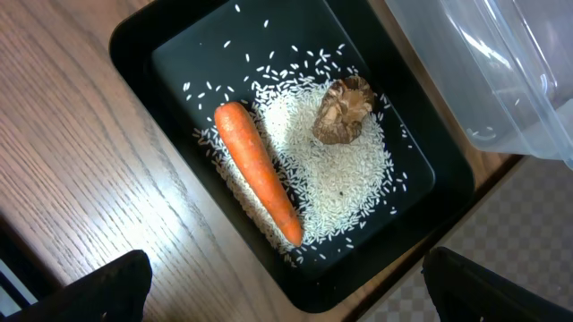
How wide do my fingers need to spread to hold the carrot at (235,125)? I need it in millimetres. Leave out the unit.
Answer: 23
Longest side of the carrot at (235,125) — how long? I need it in millimetres. Leave out the unit.
Answer: 132
What's the depth of the carrot at (235,125) in this frame? I need it in millimetres. Leave out the unit.
Answer: 227
Distance from the carrot at (235,125) to the black tray at (167,52)? I need it in millimetres. Leave out the unit.
Answer: 92
Compute the depth of the black tray at (167,52) in camera coordinates. I need it in millimetres. Leave out the unit.
Answer: 246
